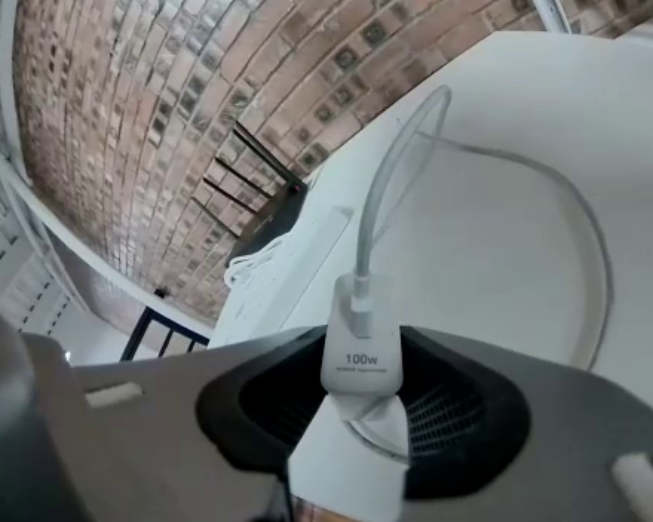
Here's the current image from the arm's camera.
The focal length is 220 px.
Guess how far the white charger near (359,365) is from the lens.
9.1 centimeters
How much distance separates the camera from the spot at (299,89)?
42.0 centimeters
If I drew a straight line from the spot at (362,135) to the white charger near (359,365), how long would it be?
47.1 centimeters
Of the two, the spot at (199,334) and the spot at (434,229), which one is farther back?
the spot at (199,334)
If you measured straight from the spot at (199,334) to the spot at (299,89) with a ruler, what would you get?
176.2 centimeters
Determine whether the spot at (362,135) is positioned at a distance of less than 80 centimeters from the camera.
yes
distance from camera to the spot at (297,21)?
30.3 centimeters
Tell me: the spot at (490,257) or the spot at (386,381), which is nearer the camera?
the spot at (386,381)
